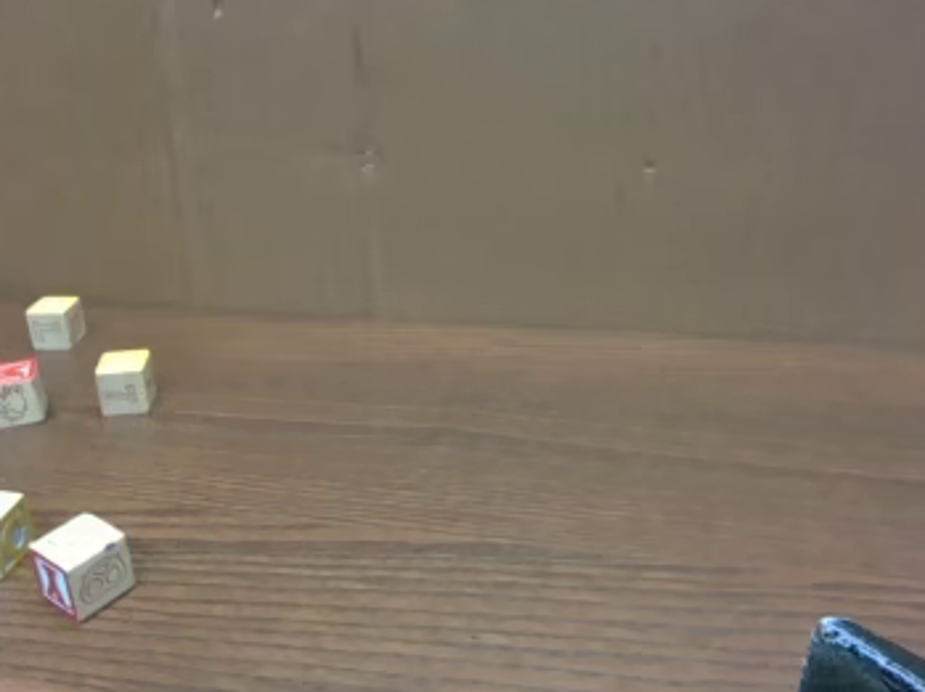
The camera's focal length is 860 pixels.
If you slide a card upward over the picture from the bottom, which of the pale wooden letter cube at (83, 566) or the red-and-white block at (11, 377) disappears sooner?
The pale wooden letter cube
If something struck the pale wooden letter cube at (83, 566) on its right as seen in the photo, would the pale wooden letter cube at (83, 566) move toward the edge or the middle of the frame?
The edge
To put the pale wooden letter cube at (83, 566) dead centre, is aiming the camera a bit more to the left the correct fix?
Yes
